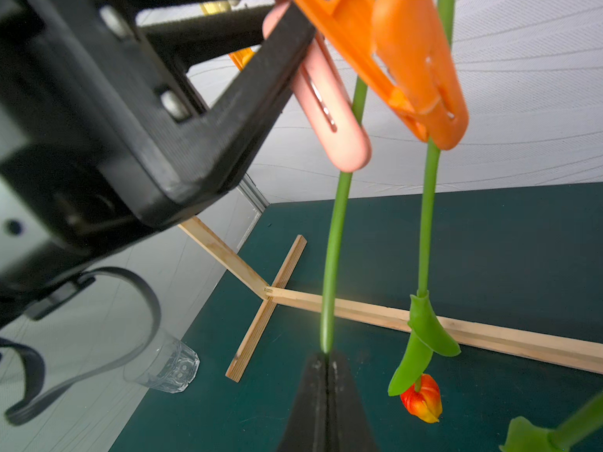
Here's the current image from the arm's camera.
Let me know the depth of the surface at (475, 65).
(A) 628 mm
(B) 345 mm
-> (B) 345 mm
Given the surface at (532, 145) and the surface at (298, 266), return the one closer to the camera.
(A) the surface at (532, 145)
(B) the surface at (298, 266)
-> (A) the surface at (532, 145)
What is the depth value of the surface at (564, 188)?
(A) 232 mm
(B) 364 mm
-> (B) 364 mm
